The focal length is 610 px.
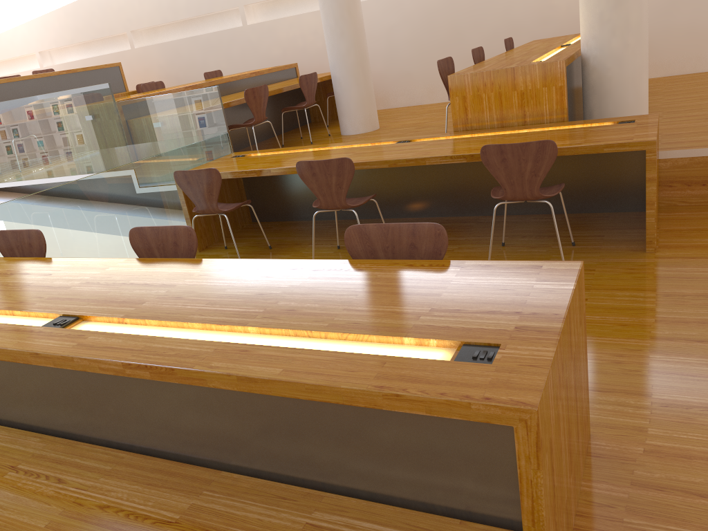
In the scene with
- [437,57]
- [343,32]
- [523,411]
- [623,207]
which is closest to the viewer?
[523,411]

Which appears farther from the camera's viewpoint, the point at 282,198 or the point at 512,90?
the point at 282,198

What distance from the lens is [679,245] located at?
130 inches

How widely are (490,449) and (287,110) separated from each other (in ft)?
19.0

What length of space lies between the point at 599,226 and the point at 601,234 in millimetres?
153

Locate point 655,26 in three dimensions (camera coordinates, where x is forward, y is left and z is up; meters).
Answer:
(6.64, -3.27, 2.59)

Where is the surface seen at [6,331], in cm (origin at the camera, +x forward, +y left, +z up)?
(203, 115, -22)

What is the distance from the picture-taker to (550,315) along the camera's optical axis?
151 cm

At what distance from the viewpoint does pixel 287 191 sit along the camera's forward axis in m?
5.01

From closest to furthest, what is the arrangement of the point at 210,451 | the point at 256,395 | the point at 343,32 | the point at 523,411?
the point at 523,411 < the point at 256,395 < the point at 210,451 < the point at 343,32

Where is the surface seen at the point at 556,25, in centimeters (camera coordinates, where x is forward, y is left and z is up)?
(704, -233, 275)

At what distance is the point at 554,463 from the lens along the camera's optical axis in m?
1.36

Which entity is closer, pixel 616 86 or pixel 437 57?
pixel 616 86

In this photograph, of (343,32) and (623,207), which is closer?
(623,207)

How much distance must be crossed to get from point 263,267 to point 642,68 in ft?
10.6

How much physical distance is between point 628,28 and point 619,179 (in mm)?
1010

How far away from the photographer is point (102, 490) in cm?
166

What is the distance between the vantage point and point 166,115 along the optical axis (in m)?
5.24

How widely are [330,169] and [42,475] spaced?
7.49 feet

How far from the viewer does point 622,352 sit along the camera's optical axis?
95.0 inches

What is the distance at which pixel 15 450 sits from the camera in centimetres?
192

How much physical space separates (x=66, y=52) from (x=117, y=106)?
254 inches

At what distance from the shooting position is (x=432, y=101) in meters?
8.00
